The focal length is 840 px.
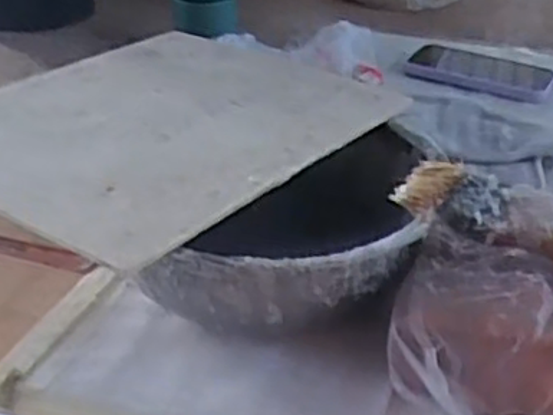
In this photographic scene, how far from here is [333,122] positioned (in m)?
0.568

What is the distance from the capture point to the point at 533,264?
449 millimetres

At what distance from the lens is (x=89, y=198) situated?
473 mm

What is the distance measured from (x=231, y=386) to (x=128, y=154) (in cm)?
15.6

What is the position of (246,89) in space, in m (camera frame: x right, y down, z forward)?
(-0.022, -0.086, 0.613)

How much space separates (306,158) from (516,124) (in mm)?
265

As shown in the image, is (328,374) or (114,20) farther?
(114,20)

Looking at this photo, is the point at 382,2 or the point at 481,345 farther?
the point at 382,2

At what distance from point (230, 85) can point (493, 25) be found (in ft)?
1.792

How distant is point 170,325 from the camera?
503 mm

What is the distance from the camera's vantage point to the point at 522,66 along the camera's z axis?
872 mm

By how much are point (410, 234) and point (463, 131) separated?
264mm

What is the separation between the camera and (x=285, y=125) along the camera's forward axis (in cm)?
55.5

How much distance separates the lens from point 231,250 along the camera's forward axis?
436 mm

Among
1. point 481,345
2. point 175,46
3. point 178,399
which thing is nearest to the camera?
point 481,345

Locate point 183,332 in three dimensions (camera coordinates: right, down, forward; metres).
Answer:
(-0.053, 0.071, 0.497)

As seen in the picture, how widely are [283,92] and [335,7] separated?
22.62 inches

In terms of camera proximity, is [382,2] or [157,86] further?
[382,2]

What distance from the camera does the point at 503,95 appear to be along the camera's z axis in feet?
2.670

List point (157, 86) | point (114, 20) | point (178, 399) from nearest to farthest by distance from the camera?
1. point (178, 399)
2. point (157, 86)
3. point (114, 20)

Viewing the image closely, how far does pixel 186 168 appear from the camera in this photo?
501 mm

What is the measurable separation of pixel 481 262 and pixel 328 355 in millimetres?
101

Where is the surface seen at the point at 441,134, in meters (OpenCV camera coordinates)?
(0.137, -0.061, 0.683)
